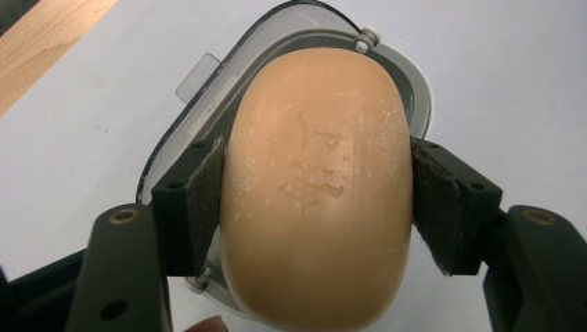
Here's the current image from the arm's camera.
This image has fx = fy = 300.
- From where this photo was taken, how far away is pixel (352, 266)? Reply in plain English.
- The range from the camera to pixel (352, 266) is 7.8 cm.
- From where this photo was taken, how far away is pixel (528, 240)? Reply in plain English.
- The range from the camera to pixel (528, 240) is 6.2 cm.
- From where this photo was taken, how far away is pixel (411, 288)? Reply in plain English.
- The range from the camera to pixel (411, 288) is 15.9 cm.
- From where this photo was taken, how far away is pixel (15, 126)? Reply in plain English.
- The range from the camera to pixel (15, 126) is 17.4 cm.
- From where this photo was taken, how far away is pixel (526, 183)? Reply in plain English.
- The range from the camera to pixel (526, 183) is 16.7 cm.
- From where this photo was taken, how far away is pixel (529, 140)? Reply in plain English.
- The range from the camera to pixel (529, 140) is 17.1 cm.
